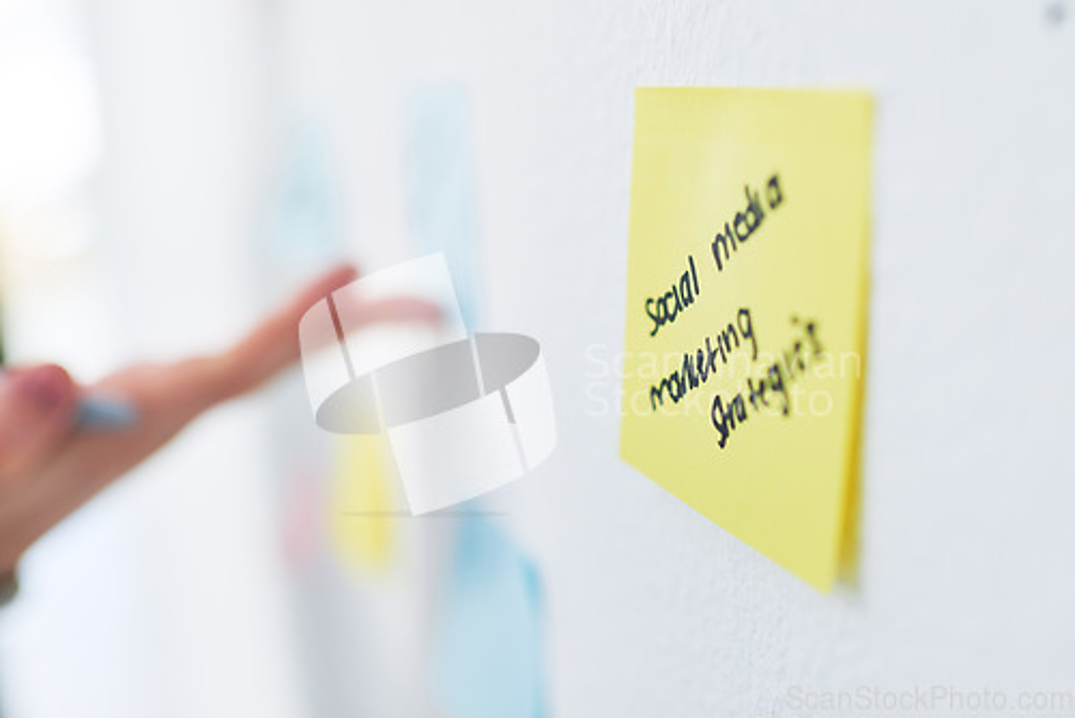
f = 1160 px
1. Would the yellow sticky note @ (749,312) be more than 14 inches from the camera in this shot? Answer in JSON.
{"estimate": false}
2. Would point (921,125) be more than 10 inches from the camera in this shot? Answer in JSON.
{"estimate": false}
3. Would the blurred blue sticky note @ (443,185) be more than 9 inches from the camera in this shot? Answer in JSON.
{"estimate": true}
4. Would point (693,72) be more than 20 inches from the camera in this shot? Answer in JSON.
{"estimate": false}
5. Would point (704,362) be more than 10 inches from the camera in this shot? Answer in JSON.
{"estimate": false}
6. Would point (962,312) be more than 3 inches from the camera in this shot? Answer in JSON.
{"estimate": true}
